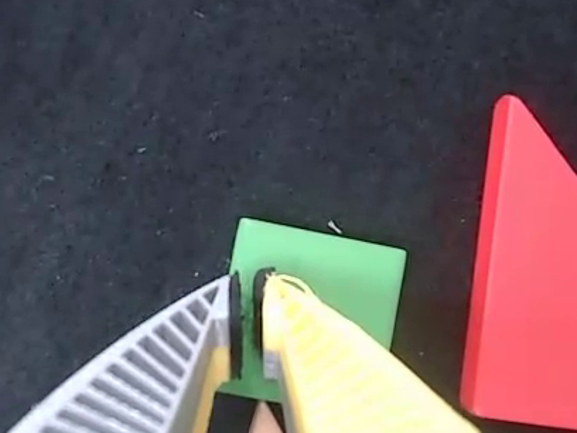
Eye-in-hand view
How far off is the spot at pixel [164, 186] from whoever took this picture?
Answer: approx. 13.4 centimetres
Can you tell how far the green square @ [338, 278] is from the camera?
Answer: approx. 12.8 centimetres
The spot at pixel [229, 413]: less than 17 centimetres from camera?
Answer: yep
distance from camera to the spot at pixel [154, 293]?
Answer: approx. 13.4 centimetres
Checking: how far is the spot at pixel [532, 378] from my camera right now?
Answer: approx. 13.3 centimetres
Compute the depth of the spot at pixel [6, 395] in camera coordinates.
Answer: approx. 13.0 centimetres
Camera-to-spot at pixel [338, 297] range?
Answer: approx. 12.8 centimetres
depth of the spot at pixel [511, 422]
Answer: approx. 14.0 centimetres
